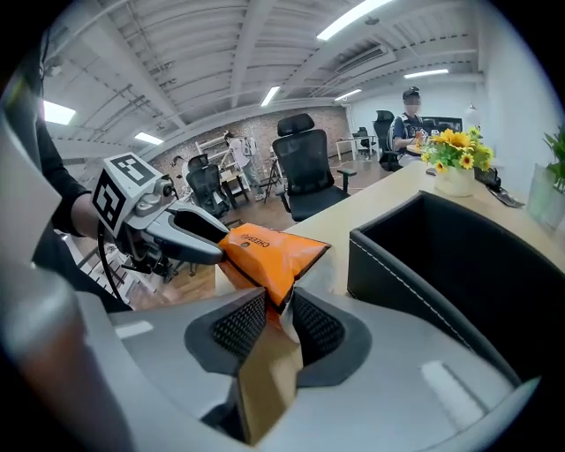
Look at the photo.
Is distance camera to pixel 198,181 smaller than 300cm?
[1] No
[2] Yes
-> 2
